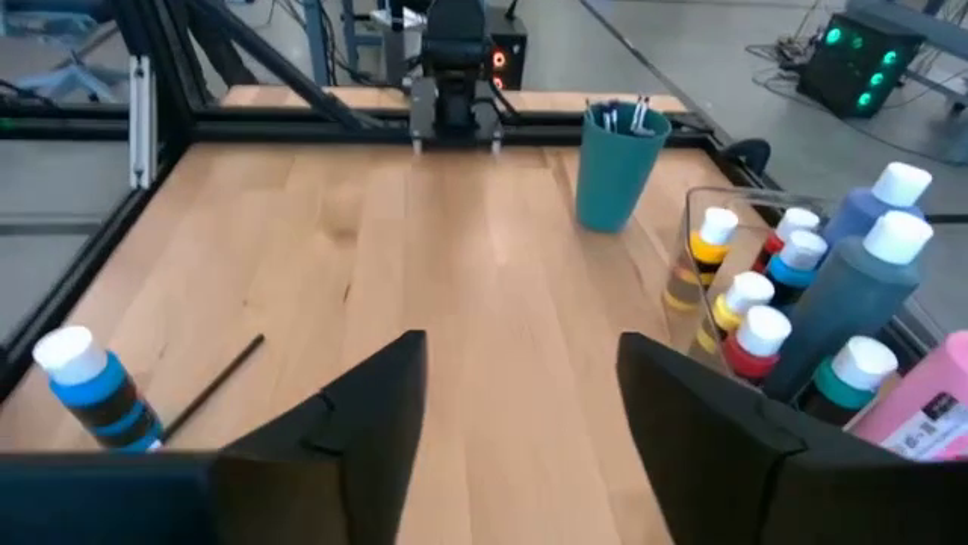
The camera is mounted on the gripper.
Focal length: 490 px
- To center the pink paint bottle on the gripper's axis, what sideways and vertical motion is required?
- right: 23.2 cm, then down: 12.1 cm
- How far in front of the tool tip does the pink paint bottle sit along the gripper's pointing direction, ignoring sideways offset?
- approx. 13.0 cm
